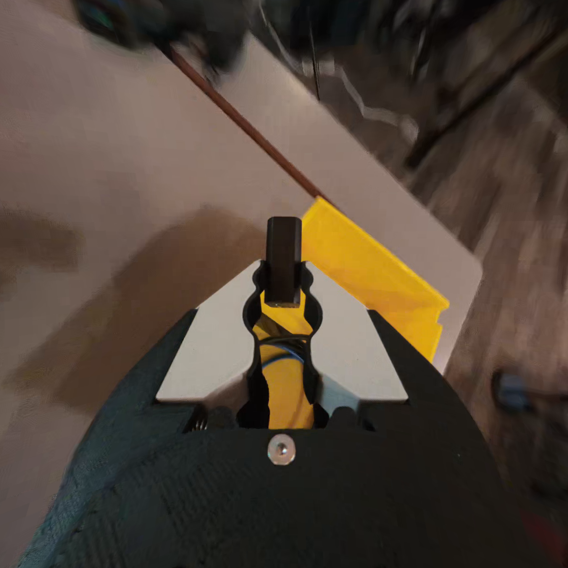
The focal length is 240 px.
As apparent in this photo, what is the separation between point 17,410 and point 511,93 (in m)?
3.797

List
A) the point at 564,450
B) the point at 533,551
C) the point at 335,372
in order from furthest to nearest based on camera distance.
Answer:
1. the point at 564,450
2. the point at 335,372
3. the point at 533,551

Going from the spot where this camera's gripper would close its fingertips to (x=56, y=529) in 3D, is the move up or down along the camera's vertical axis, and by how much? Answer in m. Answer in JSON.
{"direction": "down", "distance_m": 0.057}

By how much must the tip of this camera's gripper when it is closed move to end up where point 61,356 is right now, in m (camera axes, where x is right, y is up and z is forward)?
(-0.230, -0.088, 0.094)

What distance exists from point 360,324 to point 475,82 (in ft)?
10.637

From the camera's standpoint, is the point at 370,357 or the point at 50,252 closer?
the point at 370,357

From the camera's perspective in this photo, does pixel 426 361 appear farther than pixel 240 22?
No

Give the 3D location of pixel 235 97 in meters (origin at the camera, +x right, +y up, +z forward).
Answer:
(-0.080, 0.313, 0.399)

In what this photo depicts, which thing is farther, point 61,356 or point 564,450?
point 564,450

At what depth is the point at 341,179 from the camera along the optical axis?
1.412 feet

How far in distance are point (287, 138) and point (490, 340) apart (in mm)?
1702

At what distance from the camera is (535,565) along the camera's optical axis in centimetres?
3.9

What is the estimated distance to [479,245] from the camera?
1.613m

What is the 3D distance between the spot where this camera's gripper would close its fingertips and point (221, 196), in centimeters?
24.3

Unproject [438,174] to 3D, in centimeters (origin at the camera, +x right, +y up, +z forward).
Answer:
(107.4, 76.3, 165.9)

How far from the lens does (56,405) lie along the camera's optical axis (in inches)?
9.34

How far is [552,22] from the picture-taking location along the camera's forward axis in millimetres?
2149

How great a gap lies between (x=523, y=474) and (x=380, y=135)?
2101 mm

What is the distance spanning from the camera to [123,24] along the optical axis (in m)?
0.326

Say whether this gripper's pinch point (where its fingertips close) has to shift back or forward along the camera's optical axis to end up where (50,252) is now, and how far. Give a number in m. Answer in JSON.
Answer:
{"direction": "forward", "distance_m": 0.112}

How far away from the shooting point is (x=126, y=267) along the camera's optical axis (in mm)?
285

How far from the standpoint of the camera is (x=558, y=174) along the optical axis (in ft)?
7.351

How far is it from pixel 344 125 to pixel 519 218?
156.6 cm

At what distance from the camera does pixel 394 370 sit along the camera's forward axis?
7.1 cm

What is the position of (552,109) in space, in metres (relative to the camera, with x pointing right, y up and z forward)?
(2.763, 1.794, 2.455)

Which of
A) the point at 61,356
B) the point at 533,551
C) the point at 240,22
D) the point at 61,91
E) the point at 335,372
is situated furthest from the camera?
the point at 240,22

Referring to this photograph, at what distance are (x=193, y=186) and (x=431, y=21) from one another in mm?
2240
